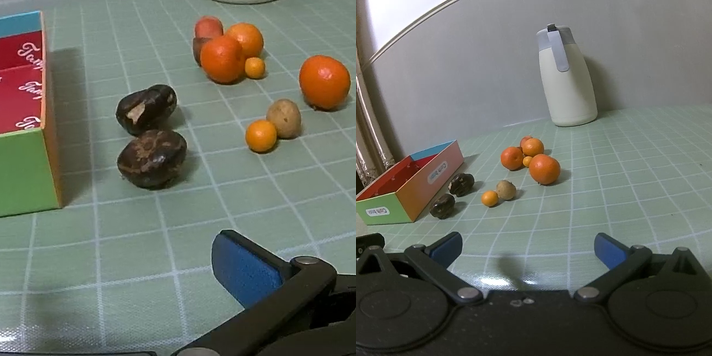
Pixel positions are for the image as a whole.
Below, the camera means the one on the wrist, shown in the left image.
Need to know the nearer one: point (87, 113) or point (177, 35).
Point (87, 113) is closest.

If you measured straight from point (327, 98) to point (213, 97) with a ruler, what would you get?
Best guess: 9.5 cm.

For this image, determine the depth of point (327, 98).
That's 31.7 cm.

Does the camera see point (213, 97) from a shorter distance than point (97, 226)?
no

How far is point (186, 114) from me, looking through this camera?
The camera is 33.6 cm from point (186, 114).

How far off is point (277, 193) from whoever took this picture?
Roughly 25.9 cm from the viewpoint.

